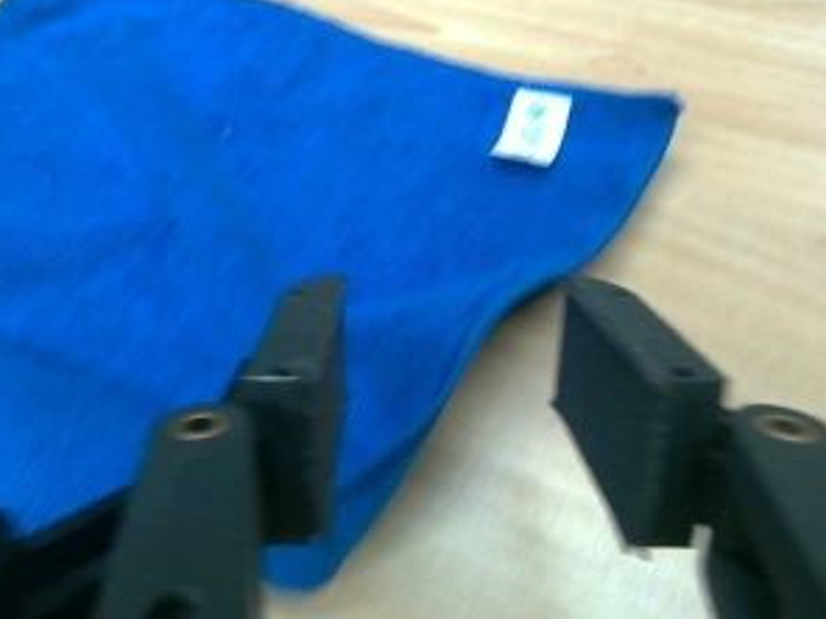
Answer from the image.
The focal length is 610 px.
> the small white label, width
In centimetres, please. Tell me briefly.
It measures about 2.0 centimetres.
